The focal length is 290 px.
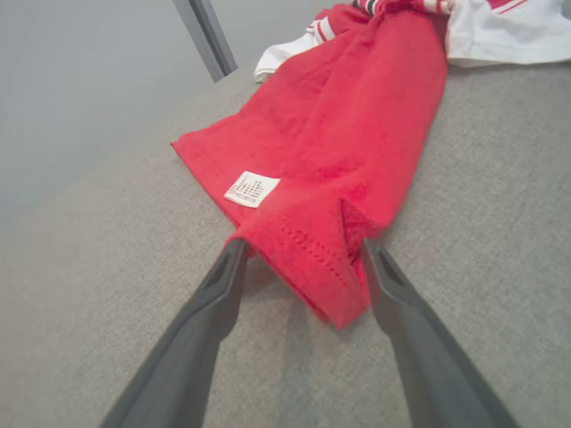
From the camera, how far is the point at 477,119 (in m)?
0.175

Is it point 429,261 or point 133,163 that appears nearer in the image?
point 429,261

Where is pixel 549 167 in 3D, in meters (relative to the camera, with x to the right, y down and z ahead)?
(0.141, -0.026, 0.142)

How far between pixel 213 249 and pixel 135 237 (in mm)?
67

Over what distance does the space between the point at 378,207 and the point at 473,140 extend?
0.276ft

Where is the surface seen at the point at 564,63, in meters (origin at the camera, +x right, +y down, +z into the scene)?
(0.199, -0.108, 0.187)

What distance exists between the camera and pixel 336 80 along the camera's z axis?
7.66 inches

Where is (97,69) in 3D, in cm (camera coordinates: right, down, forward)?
(-31.7, -24.4, 51.5)

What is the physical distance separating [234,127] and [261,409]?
19.9 centimetres

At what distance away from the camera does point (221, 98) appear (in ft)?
1.027

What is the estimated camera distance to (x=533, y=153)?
5.89 inches

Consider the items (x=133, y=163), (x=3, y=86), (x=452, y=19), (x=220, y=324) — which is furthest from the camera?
(x=3, y=86)

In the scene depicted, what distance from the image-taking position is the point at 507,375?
9.8 centimetres

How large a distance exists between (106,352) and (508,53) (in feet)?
1.036

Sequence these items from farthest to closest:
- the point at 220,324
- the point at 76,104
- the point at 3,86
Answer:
the point at 76,104
the point at 3,86
the point at 220,324

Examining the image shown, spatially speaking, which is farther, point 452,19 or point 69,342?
point 452,19

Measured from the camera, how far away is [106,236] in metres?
0.215

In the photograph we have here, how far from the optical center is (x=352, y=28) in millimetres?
236

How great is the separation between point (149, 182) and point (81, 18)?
42.2 cm

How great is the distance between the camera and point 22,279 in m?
0.220

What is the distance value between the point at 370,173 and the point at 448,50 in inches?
5.07

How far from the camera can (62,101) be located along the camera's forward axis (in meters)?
0.505

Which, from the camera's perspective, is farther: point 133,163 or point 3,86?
point 3,86
